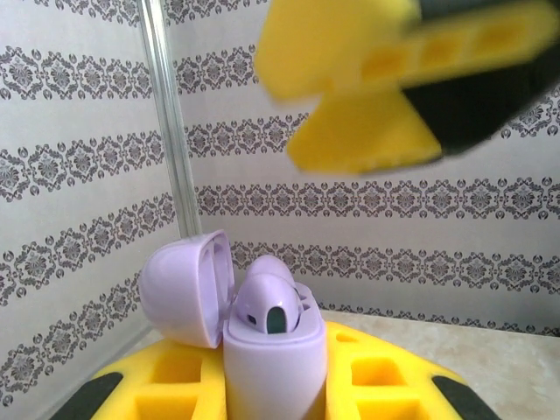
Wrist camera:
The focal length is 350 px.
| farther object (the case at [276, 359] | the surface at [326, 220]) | the surface at [326, 220] |
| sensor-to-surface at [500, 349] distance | 51.5 cm |
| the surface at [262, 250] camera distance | 76.8 cm |
